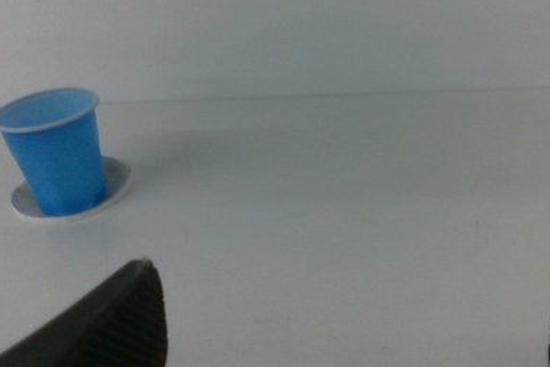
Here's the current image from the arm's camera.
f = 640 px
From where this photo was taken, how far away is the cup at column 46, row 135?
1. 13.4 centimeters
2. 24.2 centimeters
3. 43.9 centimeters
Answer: 3
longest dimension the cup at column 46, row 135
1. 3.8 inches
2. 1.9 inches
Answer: 1
